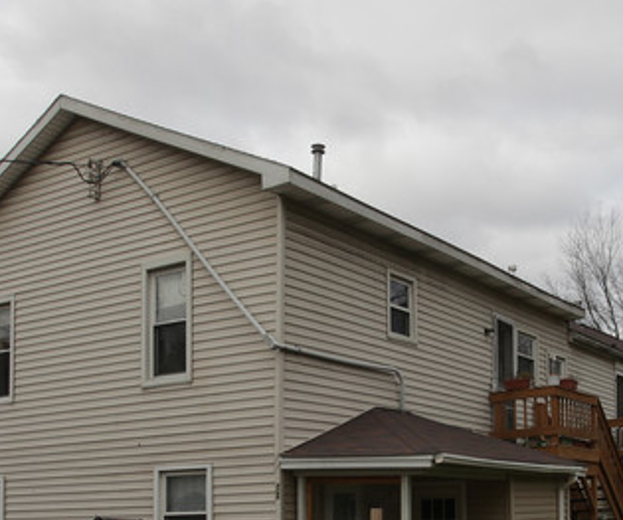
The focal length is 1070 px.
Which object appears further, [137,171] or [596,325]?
[596,325]

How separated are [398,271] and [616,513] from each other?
6131 millimetres

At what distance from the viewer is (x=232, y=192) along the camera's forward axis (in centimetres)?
1482

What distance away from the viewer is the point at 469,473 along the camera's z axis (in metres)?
14.6

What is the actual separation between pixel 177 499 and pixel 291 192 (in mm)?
4543

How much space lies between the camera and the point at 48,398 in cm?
1650

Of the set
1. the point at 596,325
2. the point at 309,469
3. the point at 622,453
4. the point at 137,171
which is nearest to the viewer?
the point at 309,469

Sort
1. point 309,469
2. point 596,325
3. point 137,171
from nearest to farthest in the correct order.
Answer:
point 309,469, point 137,171, point 596,325

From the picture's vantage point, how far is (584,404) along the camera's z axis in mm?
18365

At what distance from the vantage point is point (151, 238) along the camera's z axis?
51.6 feet

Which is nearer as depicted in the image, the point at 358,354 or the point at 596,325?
the point at 358,354

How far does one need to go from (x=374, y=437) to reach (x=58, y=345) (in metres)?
5.63

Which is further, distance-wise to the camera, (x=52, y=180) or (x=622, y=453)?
(x=622, y=453)

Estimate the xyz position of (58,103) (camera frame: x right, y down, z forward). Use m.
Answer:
(-3.92, -2.40, 16.79)

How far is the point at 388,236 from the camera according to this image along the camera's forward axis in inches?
632

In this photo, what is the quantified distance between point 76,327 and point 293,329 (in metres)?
4.06

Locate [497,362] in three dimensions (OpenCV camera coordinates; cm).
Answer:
(339, 188, 1939)

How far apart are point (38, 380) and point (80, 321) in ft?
4.24

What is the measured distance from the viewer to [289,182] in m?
13.8

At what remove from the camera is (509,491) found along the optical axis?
16.0 metres

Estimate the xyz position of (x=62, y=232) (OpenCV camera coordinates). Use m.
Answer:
(-3.94, -0.43, 16.96)

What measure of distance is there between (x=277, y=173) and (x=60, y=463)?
5888 mm

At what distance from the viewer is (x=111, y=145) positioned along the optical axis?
1652cm
